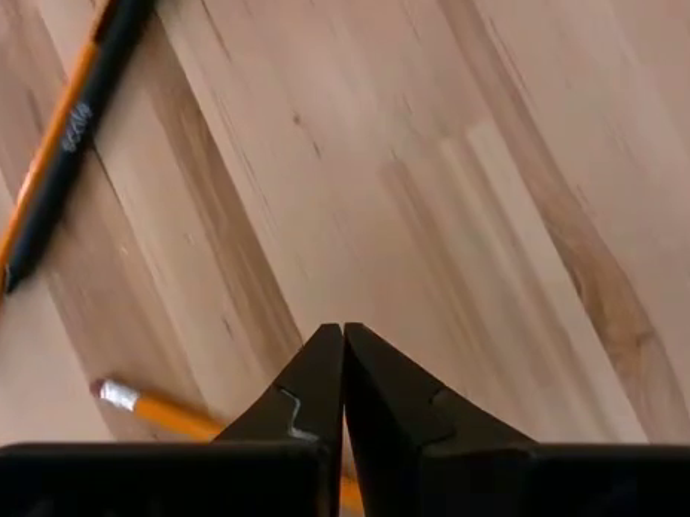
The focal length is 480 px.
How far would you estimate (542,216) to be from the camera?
157 mm

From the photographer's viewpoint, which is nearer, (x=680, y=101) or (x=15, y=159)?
(x=680, y=101)

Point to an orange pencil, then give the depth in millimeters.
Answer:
(147, 410), 175 millimeters

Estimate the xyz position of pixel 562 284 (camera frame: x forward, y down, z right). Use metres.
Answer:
(0.156, 0.008, 0.068)

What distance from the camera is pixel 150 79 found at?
175 millimetres

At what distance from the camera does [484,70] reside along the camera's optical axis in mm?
159

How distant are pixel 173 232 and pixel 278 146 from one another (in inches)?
1.99

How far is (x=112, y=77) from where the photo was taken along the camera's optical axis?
17.2 centimetres

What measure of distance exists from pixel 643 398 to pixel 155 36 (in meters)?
0.206

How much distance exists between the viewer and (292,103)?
0.168 metres

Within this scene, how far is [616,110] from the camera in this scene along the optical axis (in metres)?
0.154

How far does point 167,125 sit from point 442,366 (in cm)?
13.0

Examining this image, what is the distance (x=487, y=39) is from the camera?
0.159 metres

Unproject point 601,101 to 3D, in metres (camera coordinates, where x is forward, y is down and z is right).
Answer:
(0.154, -0.048, 0.078)

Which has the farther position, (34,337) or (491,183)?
(34,337)

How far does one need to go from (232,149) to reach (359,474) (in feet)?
0.400

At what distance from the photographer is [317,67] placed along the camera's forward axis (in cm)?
16.6
